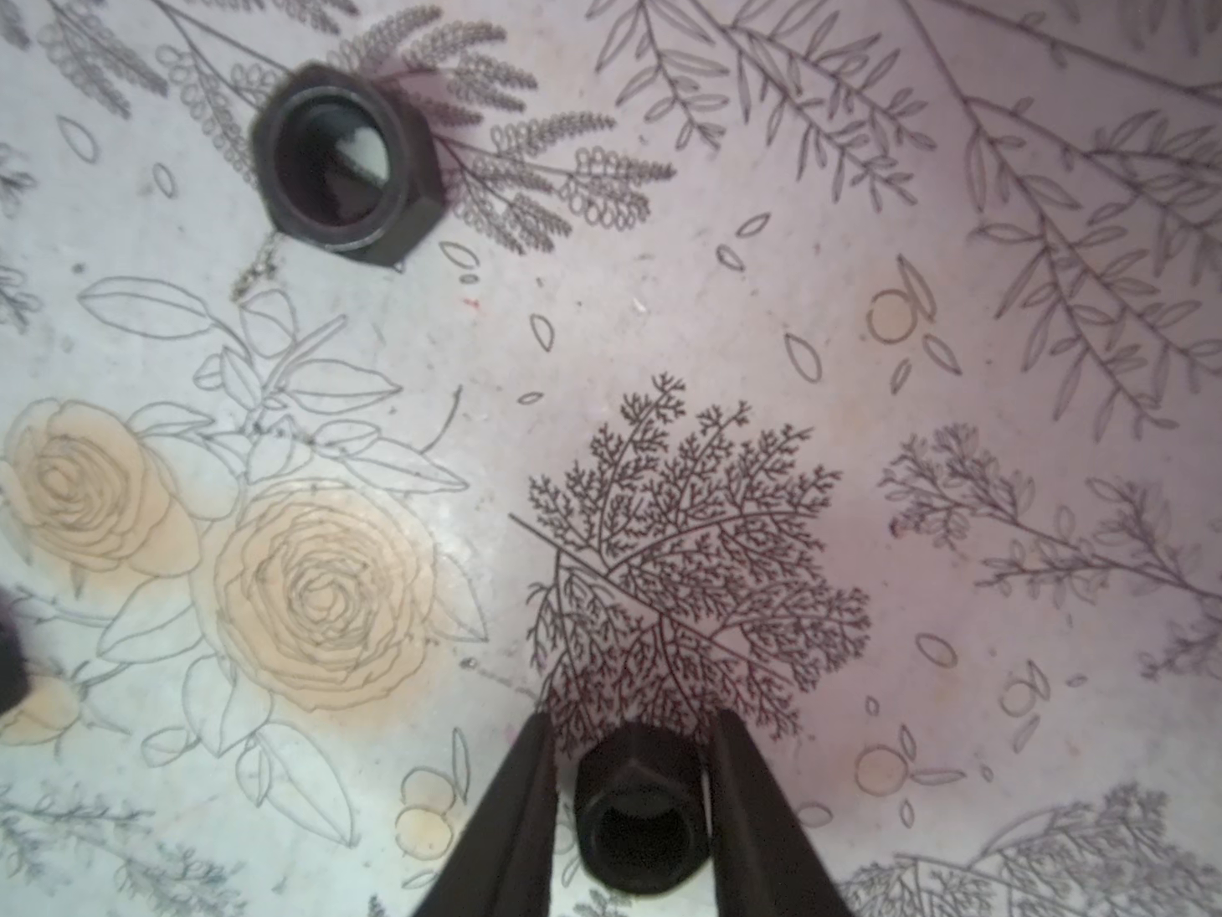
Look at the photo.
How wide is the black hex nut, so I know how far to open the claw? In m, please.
0.020 m
